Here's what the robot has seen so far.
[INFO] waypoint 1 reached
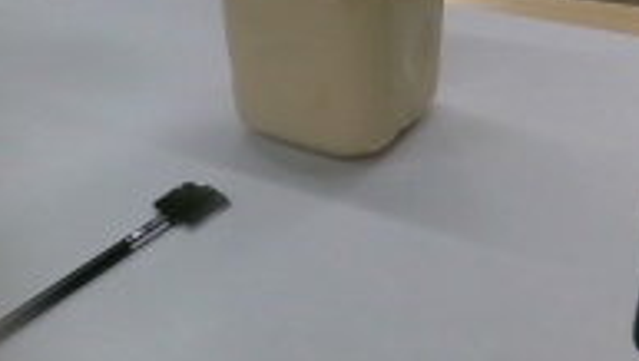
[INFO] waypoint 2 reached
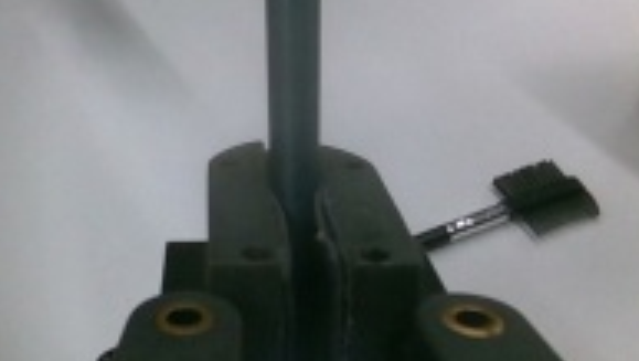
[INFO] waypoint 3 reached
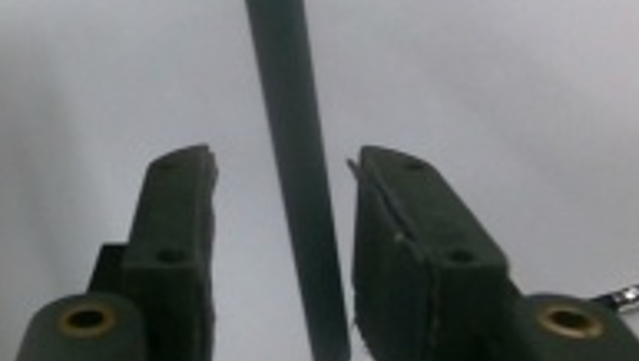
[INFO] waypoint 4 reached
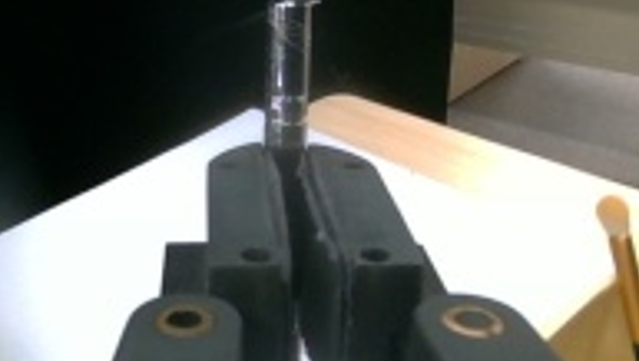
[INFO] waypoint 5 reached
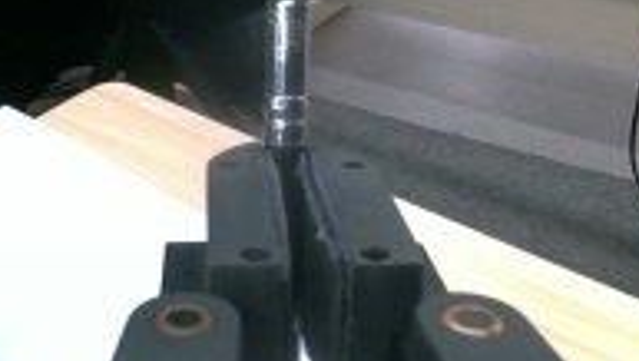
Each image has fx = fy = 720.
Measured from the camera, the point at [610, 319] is 0.385 m away.
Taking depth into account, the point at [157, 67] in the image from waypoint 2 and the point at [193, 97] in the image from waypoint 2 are 0.027 m apart.
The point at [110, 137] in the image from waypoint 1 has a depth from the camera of 0.360 m.
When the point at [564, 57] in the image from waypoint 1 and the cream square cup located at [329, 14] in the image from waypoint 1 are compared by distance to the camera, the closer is the cream square cup located at [329, 14] in the image from waypoint 1.
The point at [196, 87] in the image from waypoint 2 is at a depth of 0.287 m.
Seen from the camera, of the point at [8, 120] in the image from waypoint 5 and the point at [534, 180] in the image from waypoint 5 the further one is the point at [534, 180] in the image from waypoint 5.
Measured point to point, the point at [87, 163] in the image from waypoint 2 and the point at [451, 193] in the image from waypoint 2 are 0.131 m apart.
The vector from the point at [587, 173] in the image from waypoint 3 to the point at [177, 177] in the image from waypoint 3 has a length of 0.193 m.
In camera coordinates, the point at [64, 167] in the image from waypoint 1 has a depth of 0.339 m.
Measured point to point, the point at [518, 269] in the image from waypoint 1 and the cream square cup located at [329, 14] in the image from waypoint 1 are 0.120 m apart.
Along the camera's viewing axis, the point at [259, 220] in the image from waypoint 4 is 0.087 m out.
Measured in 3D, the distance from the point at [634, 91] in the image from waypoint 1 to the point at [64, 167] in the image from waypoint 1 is 0.285 m.
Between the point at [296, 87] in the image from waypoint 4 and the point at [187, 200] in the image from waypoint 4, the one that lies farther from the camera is the point at [187, 200] in the image from waypoint 4.
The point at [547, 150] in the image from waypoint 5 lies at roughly 1.530 m from the camera.
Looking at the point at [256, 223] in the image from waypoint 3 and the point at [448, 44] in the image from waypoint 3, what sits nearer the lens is the point at [256, 223] in the image from waypoint 3.
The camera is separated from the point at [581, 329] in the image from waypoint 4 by 0.252 m.
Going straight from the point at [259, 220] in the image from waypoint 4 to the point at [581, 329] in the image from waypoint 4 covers 0.195 m.
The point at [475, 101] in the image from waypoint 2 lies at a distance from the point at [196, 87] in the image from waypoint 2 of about 0.107 m.
